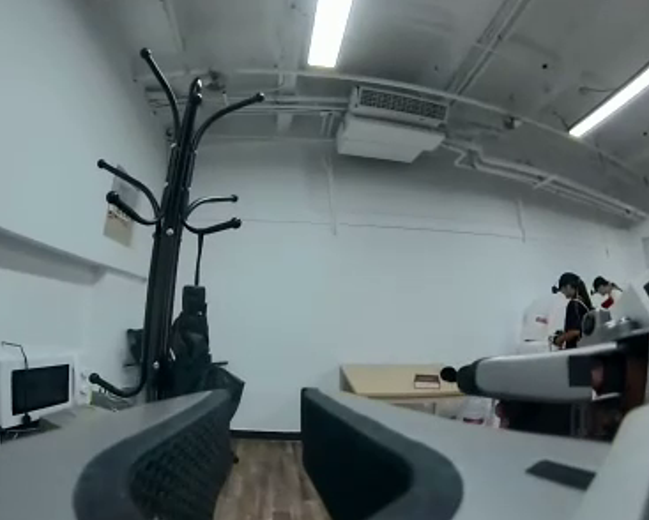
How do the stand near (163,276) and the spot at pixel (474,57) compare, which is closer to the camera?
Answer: the stand near (163,276)
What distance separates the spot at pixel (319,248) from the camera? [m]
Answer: 2.688m
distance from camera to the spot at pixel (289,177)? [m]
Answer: 2.760m
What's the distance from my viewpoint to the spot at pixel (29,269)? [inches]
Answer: 33.9in
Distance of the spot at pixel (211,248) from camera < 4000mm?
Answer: yep
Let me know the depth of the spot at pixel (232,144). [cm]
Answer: 268.4cm
